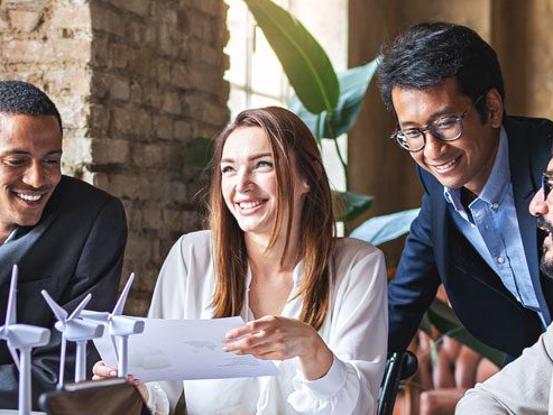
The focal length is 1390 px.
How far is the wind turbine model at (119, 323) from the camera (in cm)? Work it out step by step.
Edge pixels: (123, 285), (126, 377)
True span ≈ 16.8 cm
Span in pixels = √((126 − 123)² + (377 − 285)²) = 92 px
Depth = focal length × true span ÷ span in pixels = 1390 × 16.8 ÷ 92 = 253.8 cm
